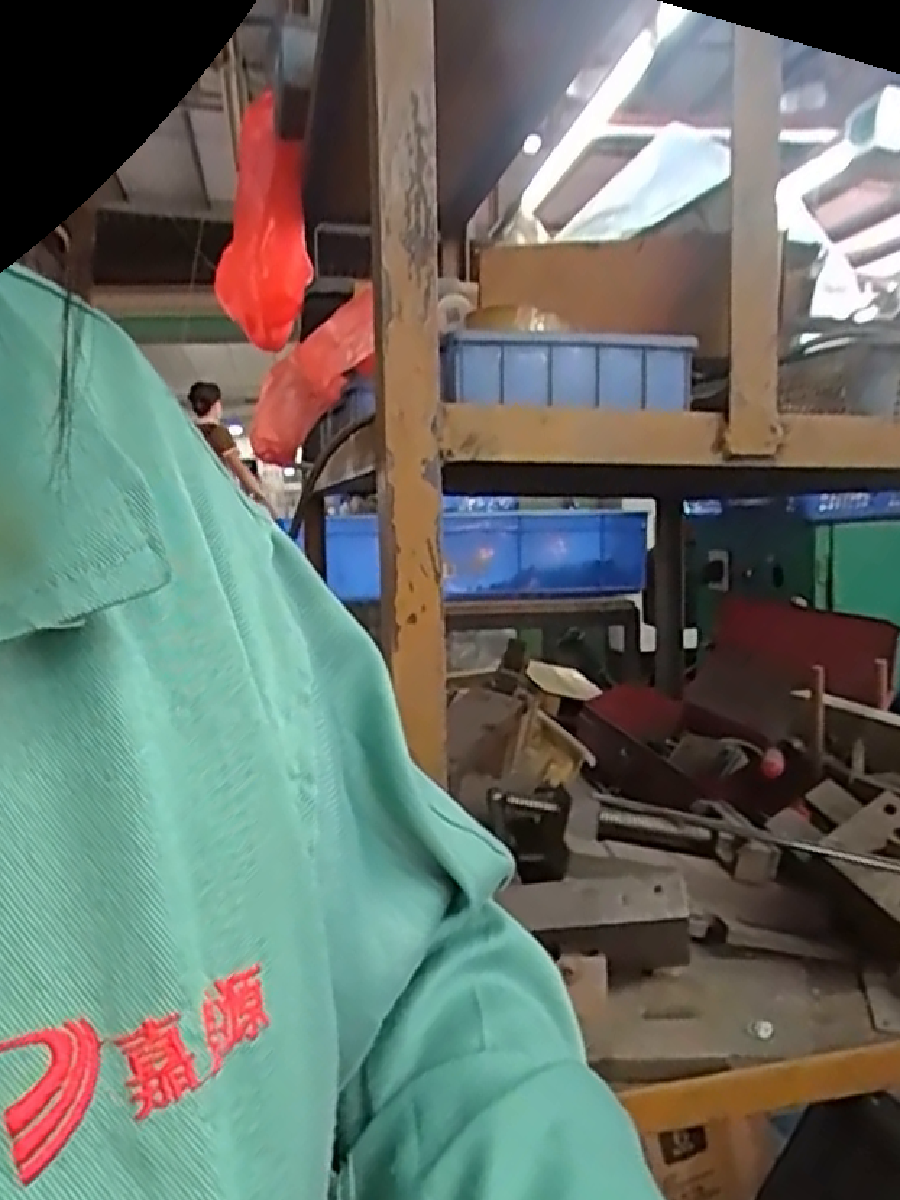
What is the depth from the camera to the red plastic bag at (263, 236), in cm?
93.5
